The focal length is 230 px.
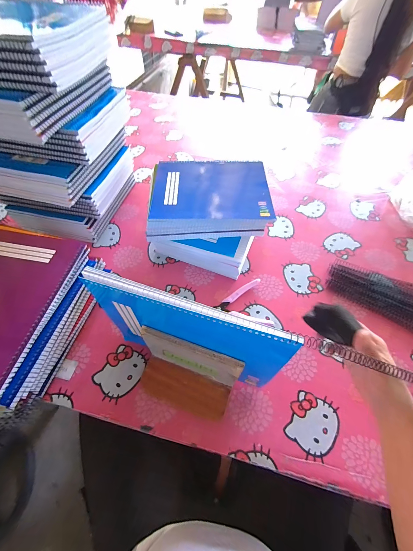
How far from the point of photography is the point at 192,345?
311mm

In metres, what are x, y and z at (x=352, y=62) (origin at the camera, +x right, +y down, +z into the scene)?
(0.738, -1.079, 1.179)

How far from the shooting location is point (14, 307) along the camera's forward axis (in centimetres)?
54.5

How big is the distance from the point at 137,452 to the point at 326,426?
37.6 cm

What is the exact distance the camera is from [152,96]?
105.6 cm

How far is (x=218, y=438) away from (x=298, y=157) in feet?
2.66

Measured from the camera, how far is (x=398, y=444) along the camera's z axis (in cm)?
26.3

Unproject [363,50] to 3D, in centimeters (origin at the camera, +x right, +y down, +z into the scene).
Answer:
(76.3, -109.4, 113.0)

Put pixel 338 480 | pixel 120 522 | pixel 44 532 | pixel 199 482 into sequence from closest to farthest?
1. pixel 338 480
2. pixel 120 522
3. pixel 199 482
4. pixel 44 532

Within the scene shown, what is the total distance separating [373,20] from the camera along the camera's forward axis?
105.5 centimetres

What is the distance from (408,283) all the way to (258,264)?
1.056ft

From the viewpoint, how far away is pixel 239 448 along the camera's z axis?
34.3 centimetres

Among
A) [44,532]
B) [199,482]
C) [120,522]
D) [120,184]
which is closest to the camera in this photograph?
[120,522]

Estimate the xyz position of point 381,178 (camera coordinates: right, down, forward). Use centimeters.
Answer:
(55.0, -30.3, 72.9)

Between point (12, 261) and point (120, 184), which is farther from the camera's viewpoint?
point (120, 184)

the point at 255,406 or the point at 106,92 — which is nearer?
the point at 255,406

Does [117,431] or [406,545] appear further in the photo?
[117,431]

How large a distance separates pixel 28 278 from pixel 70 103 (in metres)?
0.39

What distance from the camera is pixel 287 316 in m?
0.46

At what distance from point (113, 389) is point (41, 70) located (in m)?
0.48

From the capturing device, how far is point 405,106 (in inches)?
68.97

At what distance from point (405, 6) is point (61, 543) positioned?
8.434ft

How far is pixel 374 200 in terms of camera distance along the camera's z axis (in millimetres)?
659
